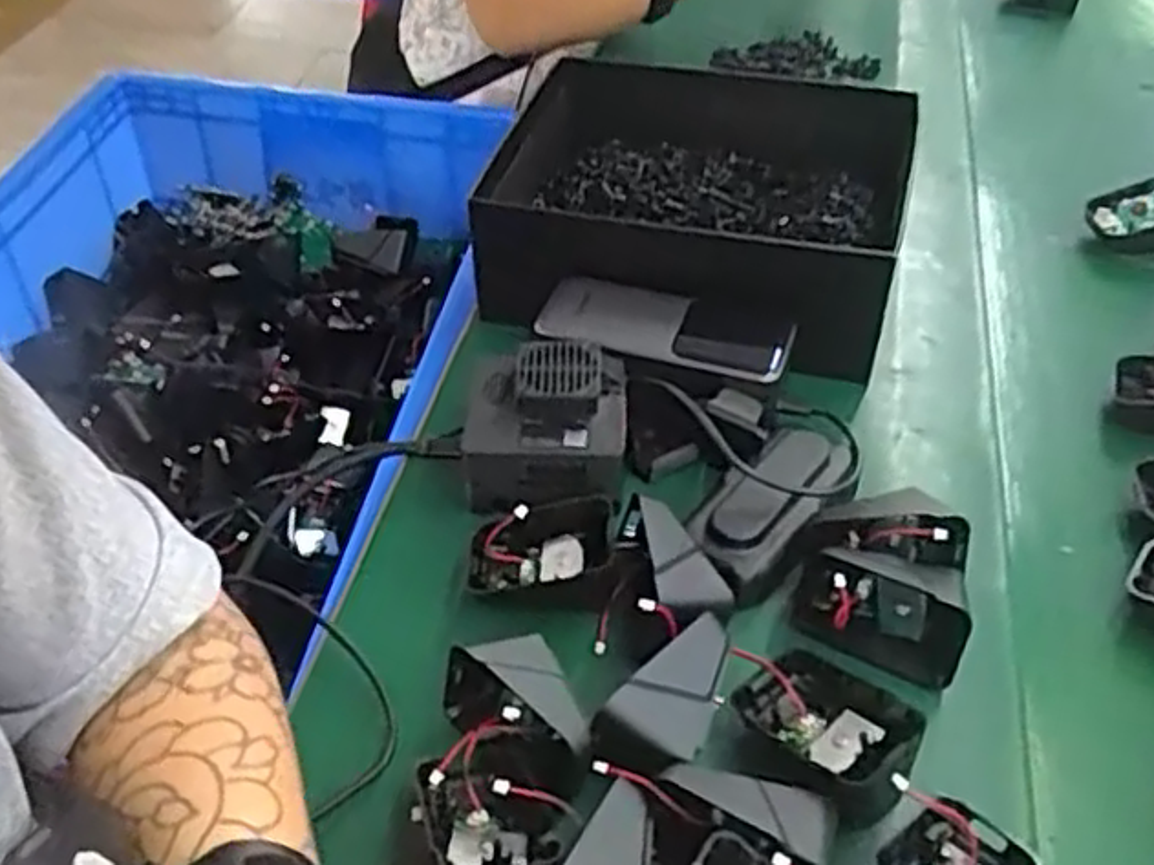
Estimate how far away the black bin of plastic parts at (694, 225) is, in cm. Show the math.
Endpoints: (468, 214), (904, 214)
Real size ≈ 26.6 cm
Apparent size = 904 - 468 = 436 px
Focal length ≈ 1090 px
Distance = focal length × real size / apparent size = 1090 × 26.6 / 436 = 66.5 cm
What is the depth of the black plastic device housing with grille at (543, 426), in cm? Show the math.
Endpoints: (540, 339), (540, 504)
Real size ≈ 8.1 cm
Apparent size = 504 - 339 = 165 px
Distance = focal length × real size / apparent size = 1090 × 8.1 / 165 = 53.5 cm
